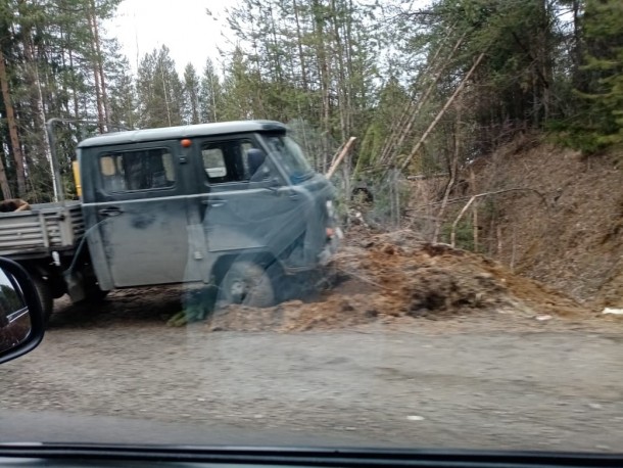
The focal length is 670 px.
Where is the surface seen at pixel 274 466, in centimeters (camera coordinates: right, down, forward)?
(-13, 81, 233)

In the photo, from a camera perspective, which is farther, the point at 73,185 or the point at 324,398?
the point at 73,185

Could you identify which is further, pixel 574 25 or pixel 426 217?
pixel 574 25

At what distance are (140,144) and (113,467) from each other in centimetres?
598

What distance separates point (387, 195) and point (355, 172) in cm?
73

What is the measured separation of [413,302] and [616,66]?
333 inches

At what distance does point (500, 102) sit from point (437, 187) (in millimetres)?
4943

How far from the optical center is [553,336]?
659 centimetres

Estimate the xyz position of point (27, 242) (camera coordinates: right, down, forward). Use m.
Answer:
(-3.41, 0.10, 7.99)

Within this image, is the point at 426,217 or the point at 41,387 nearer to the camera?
the point at 41,387

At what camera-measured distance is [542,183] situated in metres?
17.7

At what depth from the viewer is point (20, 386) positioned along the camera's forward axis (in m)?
6.17

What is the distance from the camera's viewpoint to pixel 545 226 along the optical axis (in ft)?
52.8

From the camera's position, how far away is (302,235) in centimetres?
788

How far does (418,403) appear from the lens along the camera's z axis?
500 centimetres

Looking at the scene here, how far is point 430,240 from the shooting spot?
36.2 ft

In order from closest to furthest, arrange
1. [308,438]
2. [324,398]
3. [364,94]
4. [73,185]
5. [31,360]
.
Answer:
[308,438], [324,398], [31,360], [73,185], [364,94]

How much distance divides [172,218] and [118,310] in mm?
2280

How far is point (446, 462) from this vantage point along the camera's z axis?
2350mm

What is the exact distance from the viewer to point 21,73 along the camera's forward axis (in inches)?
885

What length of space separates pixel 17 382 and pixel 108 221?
2310mm

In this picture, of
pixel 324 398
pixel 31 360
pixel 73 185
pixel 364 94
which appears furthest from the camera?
pixel 364 94

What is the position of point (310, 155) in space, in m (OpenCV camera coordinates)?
(-0.01, -1.20, 10.24)
